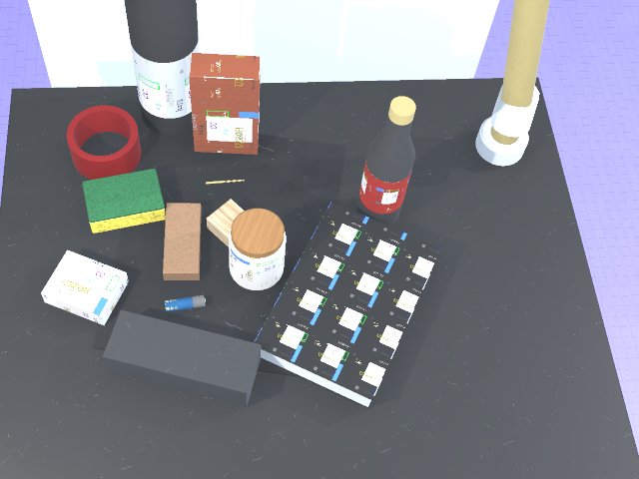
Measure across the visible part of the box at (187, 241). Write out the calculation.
Actual size ≈ 4.5 cm
Opposite edges: (165, 241), (199, 242)
Size in pixels = √((199 − 165)² + (242 − 241)²) = 34 px
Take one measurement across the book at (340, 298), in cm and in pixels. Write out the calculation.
Actual size ≈ 16.0 cm
Opposite edges: (289, 275), (405, 329)
Size in pixels = √((405 − 289)² + (329 − 275)²) = 128 px
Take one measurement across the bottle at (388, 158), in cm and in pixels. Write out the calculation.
Actual size ≈ 5.7 cm
Opposite edges: (368, 153), (412, 165)
Size in pixels = √((412 − 368)² + (165 − 153)²) = 46 px
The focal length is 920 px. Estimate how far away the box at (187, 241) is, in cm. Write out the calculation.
Depth = focal length × actual size / size in pixels = 920 × 4.5 / 34 = 121.8 cm
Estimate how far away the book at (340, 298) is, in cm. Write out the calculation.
Depth = focal length × actual size / size in pixels = 920 × 16.0 / 128 = 115.0 cm
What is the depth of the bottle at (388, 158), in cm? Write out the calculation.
Depth = focal length × actual size / size in pixels = 920 × 5.7 / 46 = 114.0 cm
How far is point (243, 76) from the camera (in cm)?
116.7
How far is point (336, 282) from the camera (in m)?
1.176
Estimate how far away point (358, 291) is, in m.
1.172
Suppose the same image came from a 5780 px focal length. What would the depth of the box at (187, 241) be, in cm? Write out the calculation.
Depth = focal length × actual size / size in pixels = 5780 × 4.5 / 34 = 765.0 cm
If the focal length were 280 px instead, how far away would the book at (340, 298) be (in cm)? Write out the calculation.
Depth = focal length × actual size / size in pixels = 280 × 16.0 / 128 = 35.0 cm
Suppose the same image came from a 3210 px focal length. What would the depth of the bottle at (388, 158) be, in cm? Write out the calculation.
Depth = focal length × actual size / size in pixels = 3210 × 5.7 / 46 = 397.8 cm
